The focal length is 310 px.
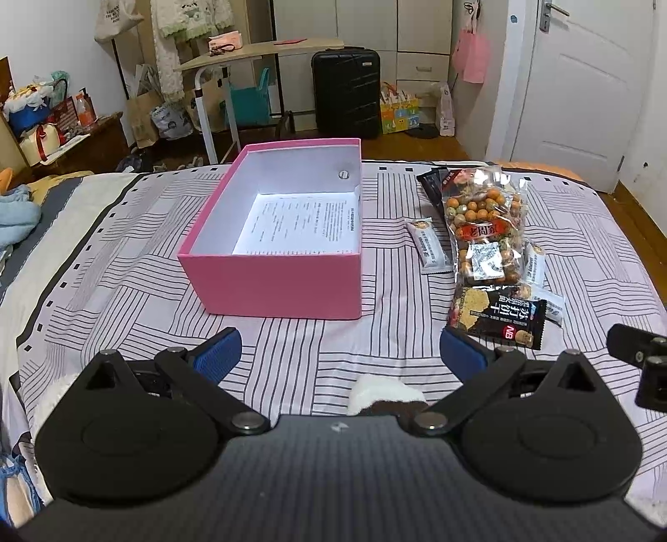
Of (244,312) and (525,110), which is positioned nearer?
(244,312)

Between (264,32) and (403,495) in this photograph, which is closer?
(403,495)

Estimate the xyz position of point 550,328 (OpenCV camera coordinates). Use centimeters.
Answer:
(27.6, 9.2, 32.5)

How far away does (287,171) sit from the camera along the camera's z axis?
1.761 feet

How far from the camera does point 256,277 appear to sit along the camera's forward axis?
31.9 cm

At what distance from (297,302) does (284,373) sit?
0.268 ft

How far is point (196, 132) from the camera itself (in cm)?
152.1

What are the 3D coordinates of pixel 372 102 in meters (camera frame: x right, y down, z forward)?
(0.194, -0.835, 1.525)

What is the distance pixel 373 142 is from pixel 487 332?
153.9 centimetres

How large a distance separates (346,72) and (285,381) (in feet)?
4.97

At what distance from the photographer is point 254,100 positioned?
4.613ft

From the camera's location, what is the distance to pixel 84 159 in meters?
0.85

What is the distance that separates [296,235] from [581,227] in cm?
52.8

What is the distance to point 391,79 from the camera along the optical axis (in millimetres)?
1621

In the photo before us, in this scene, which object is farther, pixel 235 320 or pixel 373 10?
pixel 373 10

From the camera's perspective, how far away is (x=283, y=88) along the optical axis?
5.150 feet

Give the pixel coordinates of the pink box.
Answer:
[275,288]

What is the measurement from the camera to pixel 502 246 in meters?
0.35
